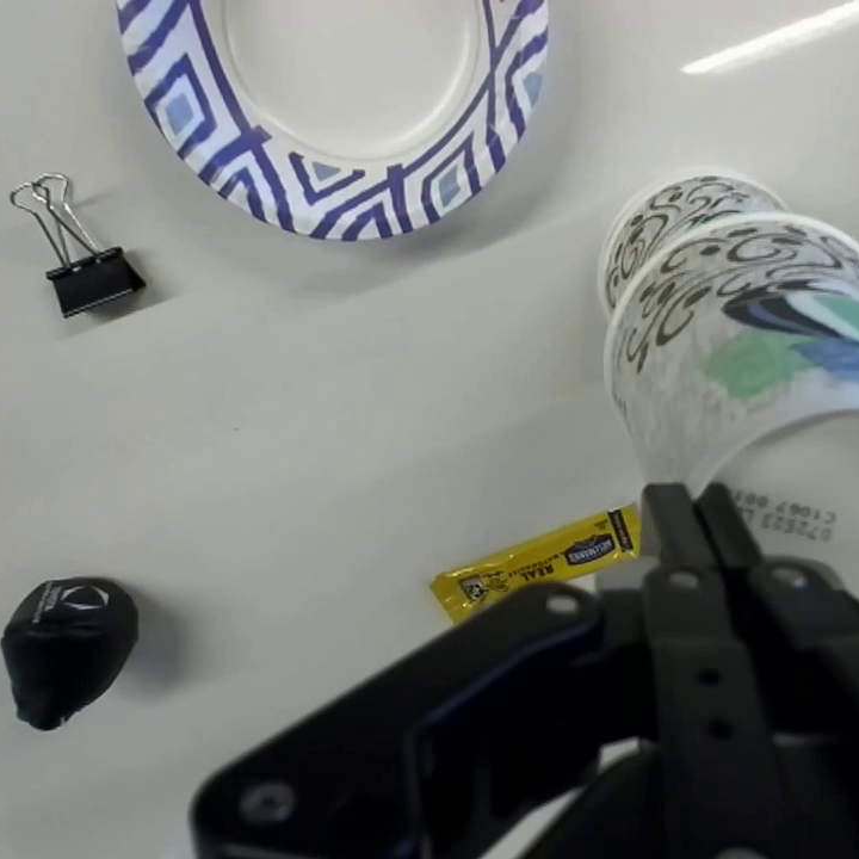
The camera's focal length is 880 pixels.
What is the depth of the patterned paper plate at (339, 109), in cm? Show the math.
Real span ≈ 13.6 cm
Edge pixels: (154, 120), (527, 120)
Span in the image = 527 - 154 = 373 px
Distance from the camera = focal length × real span / span in the image = 880 × 13.6 / 373 = 32.1 cm
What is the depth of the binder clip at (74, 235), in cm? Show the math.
Real span ≈ 5.6 cm
Edge pixels: (46, 174), (105, 302)
Span in the image = √((105 - 46)² + (302 - 174)²) = 141 px
Distance from the camera = focal length × real span / span in the image = 880 × 5.6 / 141 = 35.0 cm
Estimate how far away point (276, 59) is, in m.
0.34
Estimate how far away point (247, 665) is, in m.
0.46
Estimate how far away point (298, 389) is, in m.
0.40
